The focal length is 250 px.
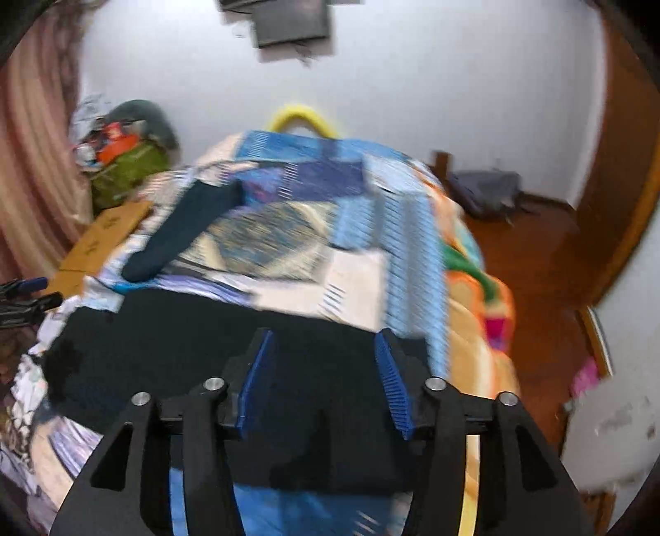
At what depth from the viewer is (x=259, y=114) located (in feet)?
4.132

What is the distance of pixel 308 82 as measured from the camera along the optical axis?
3.621ft

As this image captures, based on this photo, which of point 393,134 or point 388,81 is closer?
point 388,81

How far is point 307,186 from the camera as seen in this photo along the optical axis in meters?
0.572

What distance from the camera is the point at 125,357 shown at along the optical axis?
9.26 inches

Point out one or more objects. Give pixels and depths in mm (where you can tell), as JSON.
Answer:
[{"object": "wide band", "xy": [198, 342]}, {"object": "orange blanket", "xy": [474, 313], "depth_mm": 310}, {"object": "wooden floor", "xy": [536, 264], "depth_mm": 1006}]

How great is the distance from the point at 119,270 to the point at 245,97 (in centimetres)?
124.8

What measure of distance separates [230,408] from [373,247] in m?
0.360

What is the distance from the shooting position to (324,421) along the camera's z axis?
0.664 ft

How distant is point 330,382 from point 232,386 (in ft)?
0.575

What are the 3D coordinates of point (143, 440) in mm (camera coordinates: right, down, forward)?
(-49, 45, 45)

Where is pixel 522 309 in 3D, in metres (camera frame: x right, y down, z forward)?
(0.862, 0.156, 0.846)

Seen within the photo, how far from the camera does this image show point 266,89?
114.3 centimetres

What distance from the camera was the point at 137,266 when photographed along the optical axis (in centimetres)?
46.7

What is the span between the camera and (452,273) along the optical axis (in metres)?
0.346

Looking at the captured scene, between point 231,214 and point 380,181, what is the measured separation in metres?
0.313

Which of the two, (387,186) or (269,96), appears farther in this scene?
(269,96)

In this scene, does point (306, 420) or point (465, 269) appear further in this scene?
point (465, 269)
